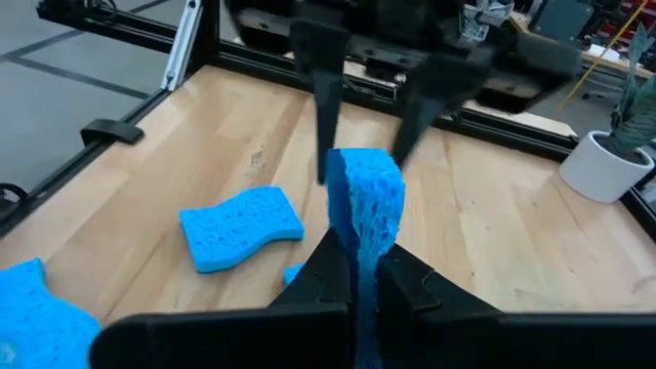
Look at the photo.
The blue sponge seen at (229,229) is how far from the camera? I need it in cm. Use a full sentence.
The depth of the blue sponge seen at (229,229) is 30.4 cm.
